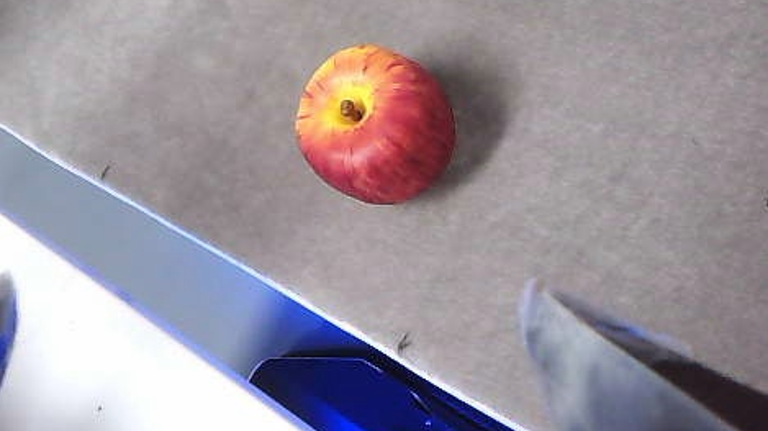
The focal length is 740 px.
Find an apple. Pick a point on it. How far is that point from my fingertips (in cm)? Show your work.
Where the fingertips would meet: pixel (274, 300), depth ≈ 13.4 cm
Apple: pixel (377, 120), depth ≈ 32.0 cm
Ahead = object depth − fingertip depth = 32.0 − 13.4 = 18.6 cm
Right of the fingertips ≈ 4.4 cm
Down from the fingertips ≈ -4.2 cm
Distance = √(ahead² + right² + down²) = √(18.6² + 4.4² + (-4.2)²) = 19.6 cm
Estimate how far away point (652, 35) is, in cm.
34.1
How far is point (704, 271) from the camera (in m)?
0.300
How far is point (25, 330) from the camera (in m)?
0.444
